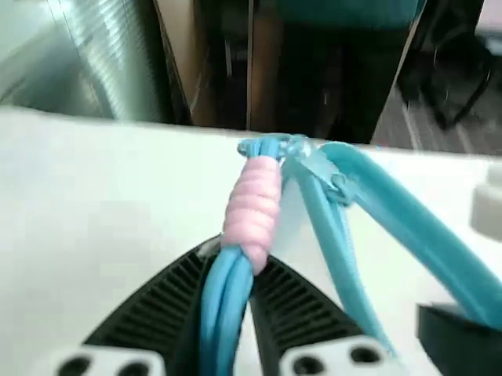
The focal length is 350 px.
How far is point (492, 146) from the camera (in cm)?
171.1
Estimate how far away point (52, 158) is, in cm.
55.3
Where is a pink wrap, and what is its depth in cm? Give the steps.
Pixel: (252, 205)
Edge pixels: (227, 208), (276, 219)
Size in pixels = sqrt((276 - 227)^2 + (219 - 208)^2) = 50 px
Actual size ≈ 1.8 cm
Distance = focal length * actual size / size in pixels = 350 * 1.8 / 50 = 12.6 cm
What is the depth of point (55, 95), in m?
0.842
